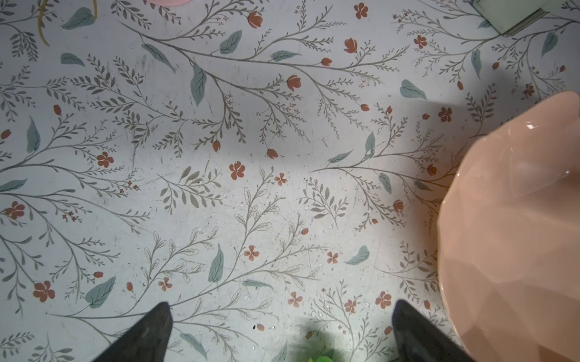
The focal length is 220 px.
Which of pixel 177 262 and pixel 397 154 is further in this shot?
pixel 397 154

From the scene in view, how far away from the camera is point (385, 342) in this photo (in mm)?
232

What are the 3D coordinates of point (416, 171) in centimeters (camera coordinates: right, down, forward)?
(13.7, -1.0, 24.9)

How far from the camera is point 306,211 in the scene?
0.763 ft

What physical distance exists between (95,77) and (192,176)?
0.132 metres

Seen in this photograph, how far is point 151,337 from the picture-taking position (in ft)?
0.252

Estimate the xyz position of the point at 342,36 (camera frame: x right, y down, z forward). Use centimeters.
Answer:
(5.6, -14.7, 24.9)

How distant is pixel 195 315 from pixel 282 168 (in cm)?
16.1

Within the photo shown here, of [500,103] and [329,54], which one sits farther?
[500,103]

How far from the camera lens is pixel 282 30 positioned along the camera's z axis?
0.792ft

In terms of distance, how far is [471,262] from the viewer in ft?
0.795

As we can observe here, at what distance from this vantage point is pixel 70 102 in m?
0.211

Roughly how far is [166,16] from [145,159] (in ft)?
0.460

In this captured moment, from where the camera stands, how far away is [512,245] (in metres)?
0.250

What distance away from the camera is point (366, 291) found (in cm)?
23.4

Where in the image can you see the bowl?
[519, 228]

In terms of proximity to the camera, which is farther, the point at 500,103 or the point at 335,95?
the point at 500,103

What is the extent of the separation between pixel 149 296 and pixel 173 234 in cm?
5.9
